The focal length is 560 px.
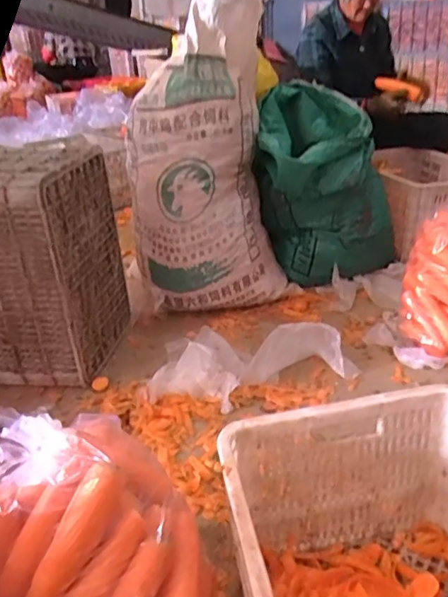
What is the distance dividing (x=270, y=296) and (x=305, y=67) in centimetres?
97.5

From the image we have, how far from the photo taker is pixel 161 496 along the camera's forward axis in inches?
29.52

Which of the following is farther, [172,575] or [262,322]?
[262,322]

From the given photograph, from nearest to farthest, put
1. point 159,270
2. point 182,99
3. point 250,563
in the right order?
point 250,563 < point 182,99 < point 159,270

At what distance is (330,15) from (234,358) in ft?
4.509

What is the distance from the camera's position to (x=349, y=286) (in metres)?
1.614

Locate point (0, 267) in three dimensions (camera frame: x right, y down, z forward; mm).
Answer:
(-467, -66, 1185)

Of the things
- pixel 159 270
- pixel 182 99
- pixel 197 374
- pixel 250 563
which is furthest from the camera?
pixel 159 270

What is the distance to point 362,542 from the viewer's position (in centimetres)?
86.4

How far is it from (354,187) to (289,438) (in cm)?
95.7

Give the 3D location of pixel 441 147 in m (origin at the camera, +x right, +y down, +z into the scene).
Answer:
(0.801, -0.557, 2.049)

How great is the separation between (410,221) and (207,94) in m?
0.724

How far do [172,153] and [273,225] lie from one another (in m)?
0.374

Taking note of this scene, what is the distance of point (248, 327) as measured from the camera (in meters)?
1.517

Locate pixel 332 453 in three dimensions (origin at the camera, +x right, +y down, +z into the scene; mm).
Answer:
(155, 222, 792)

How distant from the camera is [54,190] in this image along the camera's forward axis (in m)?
1.130

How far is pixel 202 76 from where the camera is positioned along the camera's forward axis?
1.386m

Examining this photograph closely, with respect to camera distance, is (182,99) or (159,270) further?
(159,270)

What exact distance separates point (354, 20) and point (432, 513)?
1.694m

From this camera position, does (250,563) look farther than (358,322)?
No

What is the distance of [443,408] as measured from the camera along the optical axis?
2.539 ft

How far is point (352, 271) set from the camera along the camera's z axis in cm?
164.6

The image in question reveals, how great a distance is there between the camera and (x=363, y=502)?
2.762 ft
